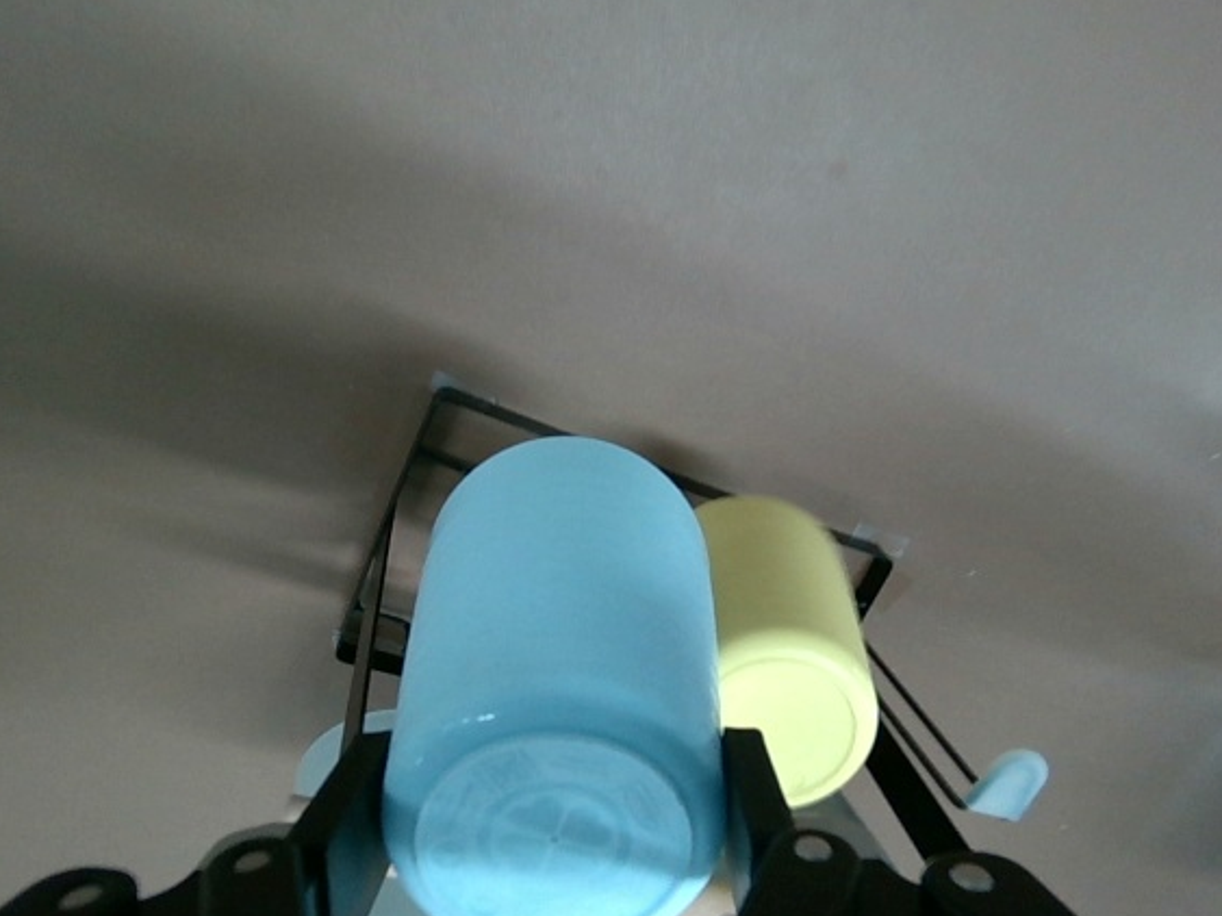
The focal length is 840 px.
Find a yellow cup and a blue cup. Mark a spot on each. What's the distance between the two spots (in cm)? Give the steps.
Yellow cup: pixel (791, 647), depth ≈ 23.6 cm
Blue cup: pixel (550, 723), depth ≈ 12.6 cm
Gap in the image plane ≈ 6.1 cm
Depth gap = 23.6 − 12.6 = 11.0 cm
Distance = √(gap in the image plane² + depth gap²) = √(6.1² + 11.0²) = 12.6 cm
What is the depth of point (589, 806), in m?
0.128
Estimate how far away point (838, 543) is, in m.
0.408
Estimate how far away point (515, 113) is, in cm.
30.9
